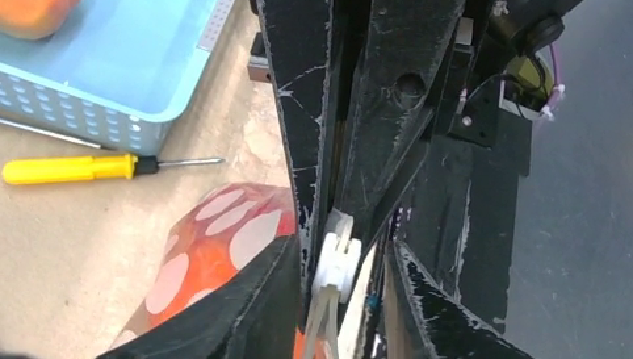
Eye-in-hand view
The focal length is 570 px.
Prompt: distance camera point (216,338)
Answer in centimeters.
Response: 8.4 cm

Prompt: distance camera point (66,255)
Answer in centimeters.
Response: 40.3 cm

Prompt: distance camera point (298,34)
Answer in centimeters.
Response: 14.0 cm

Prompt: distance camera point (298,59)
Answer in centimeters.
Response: 14.4 cm

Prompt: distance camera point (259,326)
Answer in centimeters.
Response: 9.3 cm

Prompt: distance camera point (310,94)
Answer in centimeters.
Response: 14.7 cm

